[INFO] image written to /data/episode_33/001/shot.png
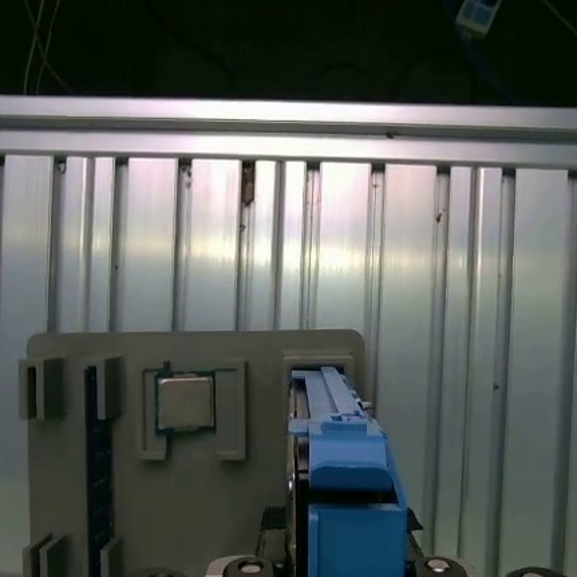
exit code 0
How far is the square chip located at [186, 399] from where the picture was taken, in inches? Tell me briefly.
12.3 in, roughly.
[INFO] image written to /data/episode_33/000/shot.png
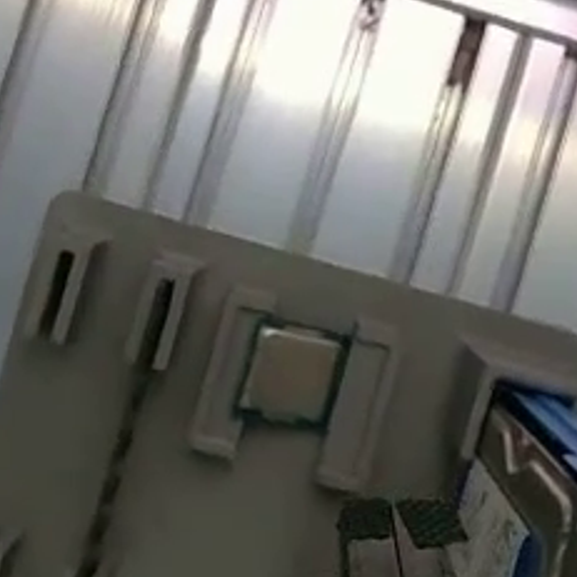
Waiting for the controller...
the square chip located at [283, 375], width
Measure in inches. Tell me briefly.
The square chip located at [283, 375]: about 1.3 in.
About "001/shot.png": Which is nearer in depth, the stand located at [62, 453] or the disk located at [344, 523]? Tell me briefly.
The disk, it seems.
